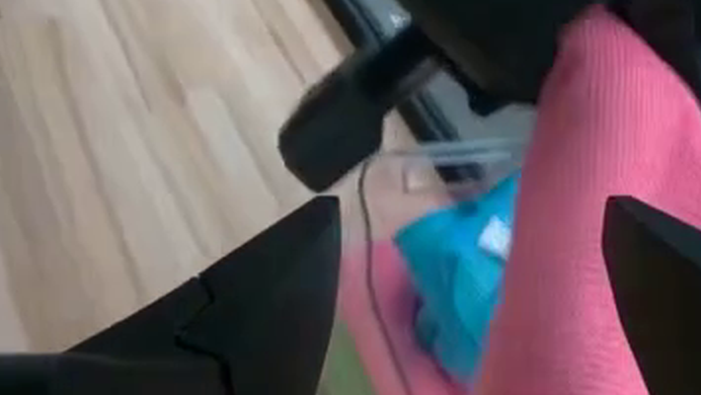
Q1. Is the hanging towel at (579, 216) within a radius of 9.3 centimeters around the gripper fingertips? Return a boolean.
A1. true

